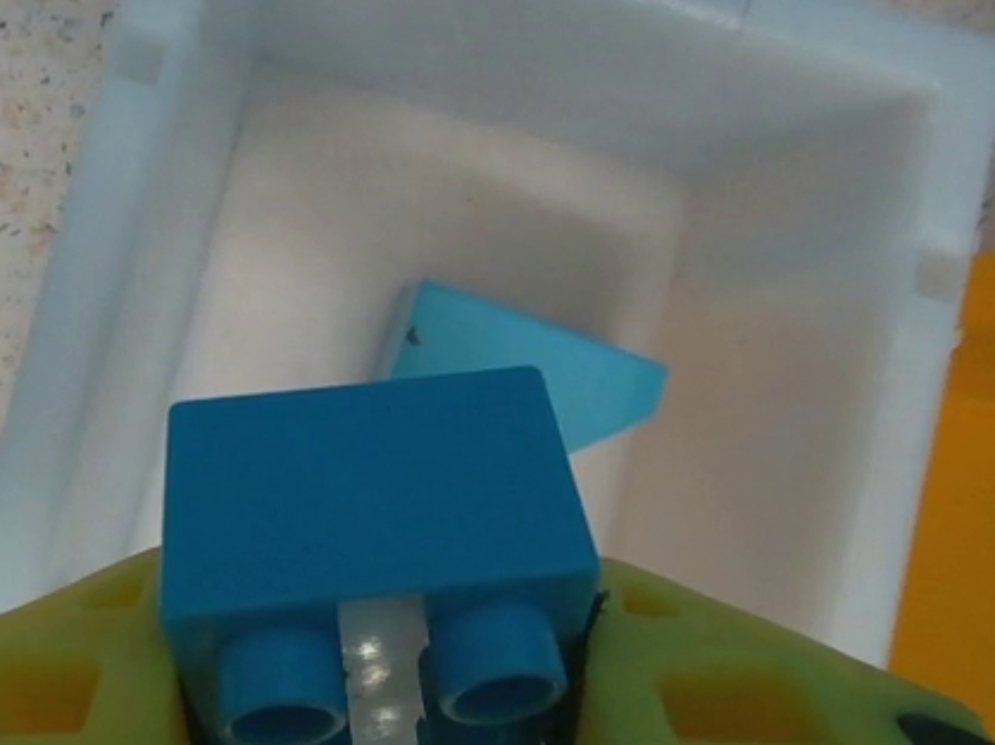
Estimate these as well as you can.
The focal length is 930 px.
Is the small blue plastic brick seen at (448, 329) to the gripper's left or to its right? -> Right.
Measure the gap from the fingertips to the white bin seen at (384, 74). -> ~11.7 cm.
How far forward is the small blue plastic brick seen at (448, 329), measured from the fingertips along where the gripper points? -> ~7.4 cm.
